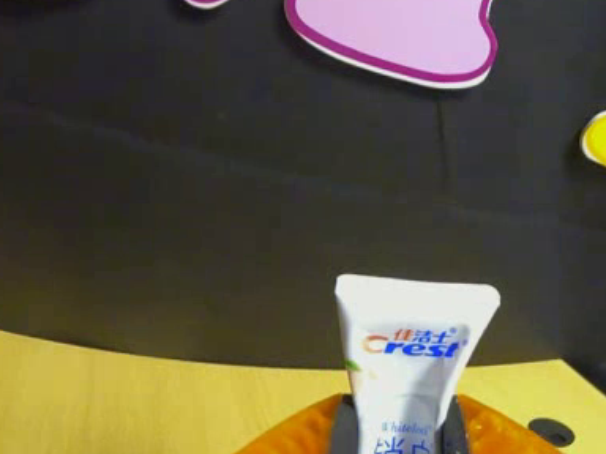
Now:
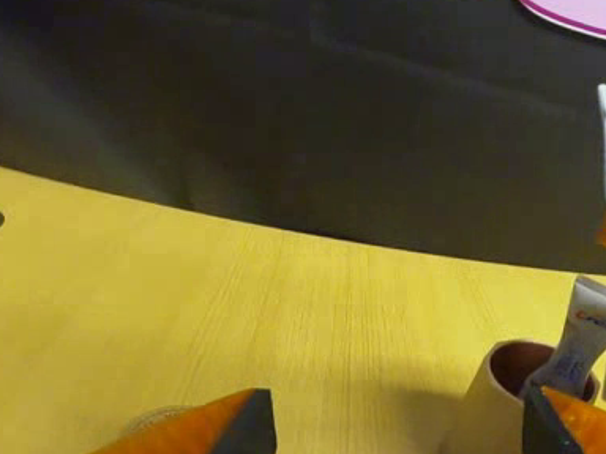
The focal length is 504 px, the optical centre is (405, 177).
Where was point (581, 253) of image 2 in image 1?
hidden
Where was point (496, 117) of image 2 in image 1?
[252, 203]
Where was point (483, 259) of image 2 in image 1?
[261, 373]
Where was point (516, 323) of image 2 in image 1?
out of view
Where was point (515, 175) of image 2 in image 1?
[288, 279]
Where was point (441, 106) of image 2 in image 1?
[167, 189]
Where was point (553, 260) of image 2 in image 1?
hidden
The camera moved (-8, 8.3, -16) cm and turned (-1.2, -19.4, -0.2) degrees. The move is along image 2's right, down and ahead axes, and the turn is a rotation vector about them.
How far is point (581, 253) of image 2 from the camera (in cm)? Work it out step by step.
In image 1: hidden, so can't triangulate
Estimated depth ~ 60.5 cm
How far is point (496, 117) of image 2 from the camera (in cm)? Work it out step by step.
In image 1: (252, 203)
Lens distortion: too large to triangulate
Estimated depth ~ 50.4 cm
